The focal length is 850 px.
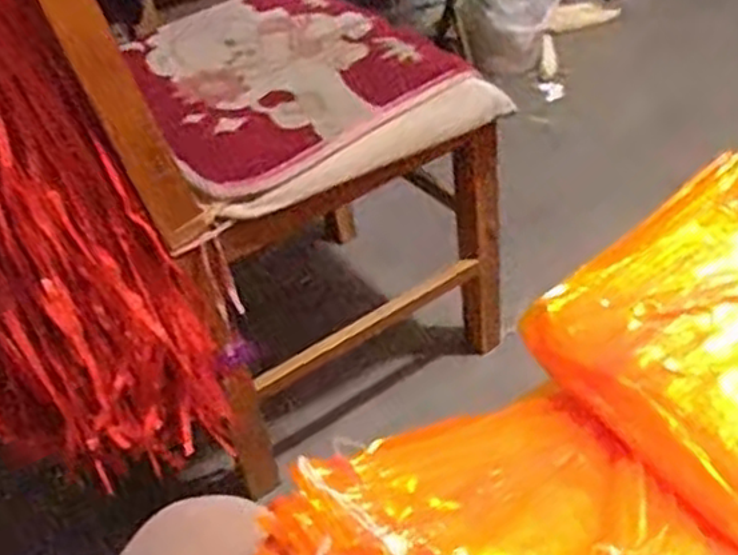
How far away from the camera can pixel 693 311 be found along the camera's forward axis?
0.595 metres

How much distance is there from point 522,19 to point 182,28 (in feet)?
2.483

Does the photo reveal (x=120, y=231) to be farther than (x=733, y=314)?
Yes

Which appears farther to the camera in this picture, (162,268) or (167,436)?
(167,436)

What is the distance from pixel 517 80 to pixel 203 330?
3.342 ft

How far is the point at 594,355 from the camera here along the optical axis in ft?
1.981

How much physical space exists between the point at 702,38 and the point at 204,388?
1.321 meters

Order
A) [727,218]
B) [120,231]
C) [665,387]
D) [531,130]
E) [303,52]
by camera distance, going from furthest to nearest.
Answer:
[531,130] > [303,52] > [120,231] > [727,218] > [665,387]

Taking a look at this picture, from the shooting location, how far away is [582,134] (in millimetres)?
1633

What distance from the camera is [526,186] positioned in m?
1.569

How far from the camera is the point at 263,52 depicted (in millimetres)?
1053

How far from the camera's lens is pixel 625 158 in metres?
1.596

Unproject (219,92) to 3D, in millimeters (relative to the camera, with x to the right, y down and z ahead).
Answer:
(-161, -201, 940)

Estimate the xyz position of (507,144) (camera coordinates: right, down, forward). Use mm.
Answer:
(261, -249, 1588)

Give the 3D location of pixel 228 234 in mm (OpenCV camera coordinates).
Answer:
(-133, -42, 825)

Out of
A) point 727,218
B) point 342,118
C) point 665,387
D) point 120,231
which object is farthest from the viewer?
point 342,118

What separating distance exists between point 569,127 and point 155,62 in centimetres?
89.8

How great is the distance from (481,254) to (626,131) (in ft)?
2.309

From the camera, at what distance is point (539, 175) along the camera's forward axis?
1.583m

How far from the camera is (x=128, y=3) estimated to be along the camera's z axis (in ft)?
2.382

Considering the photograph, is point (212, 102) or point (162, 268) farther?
point (212, 102)

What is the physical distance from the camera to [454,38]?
178.0cm

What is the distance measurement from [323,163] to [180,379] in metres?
0.256
